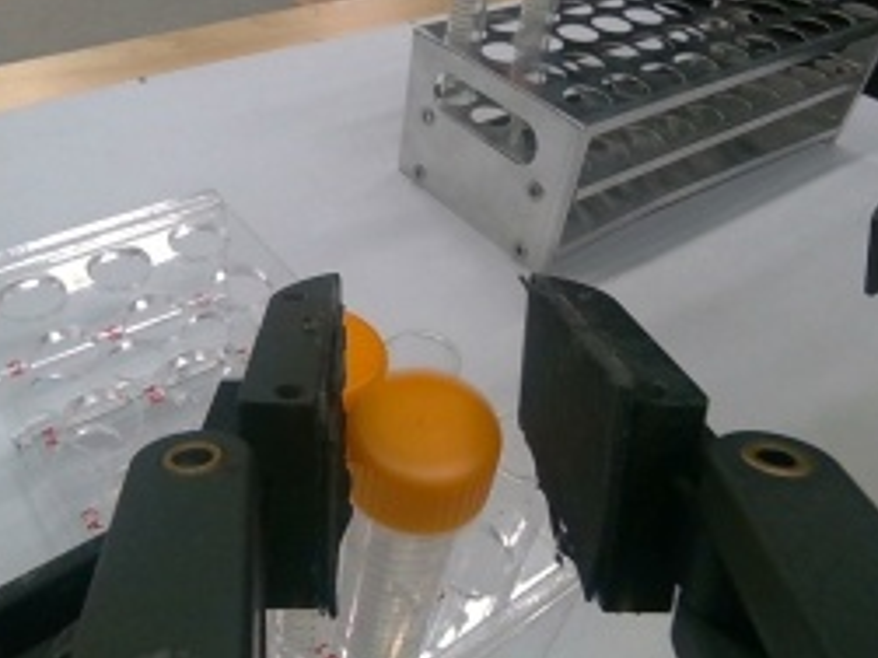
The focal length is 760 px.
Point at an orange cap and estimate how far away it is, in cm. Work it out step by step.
Position in the image: (421, 425)
Endpoints: (423, 372), (423, 533)
Size in pixels = 533 − 372 = 161 px
Physical size ≈ 2.0 cm
Distance = focal length × physical size ÷ size in pixels = 760 × 2.0 ÷ 161 = 9.4 cm
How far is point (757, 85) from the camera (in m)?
0.352
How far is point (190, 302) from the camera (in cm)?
20.1
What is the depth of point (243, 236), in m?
0.222
